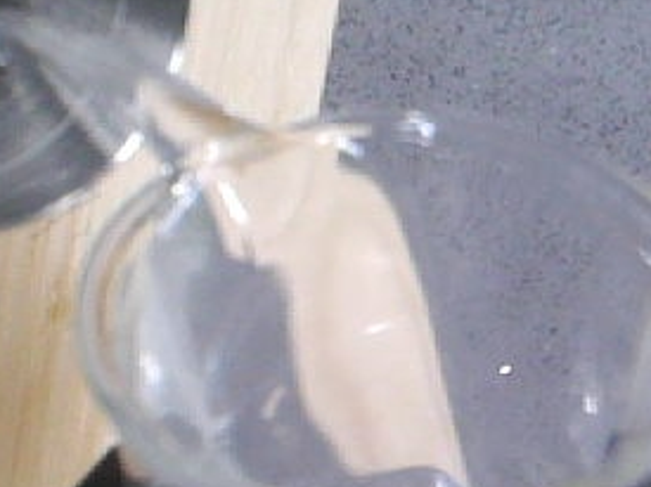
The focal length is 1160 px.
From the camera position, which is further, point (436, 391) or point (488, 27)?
point (488, 27)

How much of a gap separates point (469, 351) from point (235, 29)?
198mm

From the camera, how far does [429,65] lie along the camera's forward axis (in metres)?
0.377

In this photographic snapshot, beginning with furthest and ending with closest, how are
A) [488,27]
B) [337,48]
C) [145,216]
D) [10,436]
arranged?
[488,27] > [337,48] > [10,436] > [145,216]

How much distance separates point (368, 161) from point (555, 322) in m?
0.031

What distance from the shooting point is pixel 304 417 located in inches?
4.39

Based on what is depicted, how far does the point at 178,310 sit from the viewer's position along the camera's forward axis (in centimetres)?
11.0

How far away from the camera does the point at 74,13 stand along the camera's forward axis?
12.7 cm

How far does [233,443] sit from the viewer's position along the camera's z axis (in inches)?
4.32

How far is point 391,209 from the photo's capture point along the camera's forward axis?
0.113 m

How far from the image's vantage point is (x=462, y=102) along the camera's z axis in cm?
39.2

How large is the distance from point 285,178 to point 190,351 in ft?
0.063

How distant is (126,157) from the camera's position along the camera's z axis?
0.124m

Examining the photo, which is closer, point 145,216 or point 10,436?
point 145,216

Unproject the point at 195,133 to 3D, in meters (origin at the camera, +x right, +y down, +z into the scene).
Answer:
(-0.011, -0.009, 0.098)

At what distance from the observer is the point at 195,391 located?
11.0cm

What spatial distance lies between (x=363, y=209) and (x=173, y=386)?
24 mm

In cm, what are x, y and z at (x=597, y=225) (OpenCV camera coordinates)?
(4.1, -0.3, 17.4)

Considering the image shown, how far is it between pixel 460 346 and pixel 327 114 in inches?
9.52

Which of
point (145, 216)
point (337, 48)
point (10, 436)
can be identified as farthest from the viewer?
point (337, 48)

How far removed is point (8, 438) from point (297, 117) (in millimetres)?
112

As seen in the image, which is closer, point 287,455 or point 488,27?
point 287,455

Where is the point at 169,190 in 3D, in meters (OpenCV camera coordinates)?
(-0.014, -0.005, 0.104)
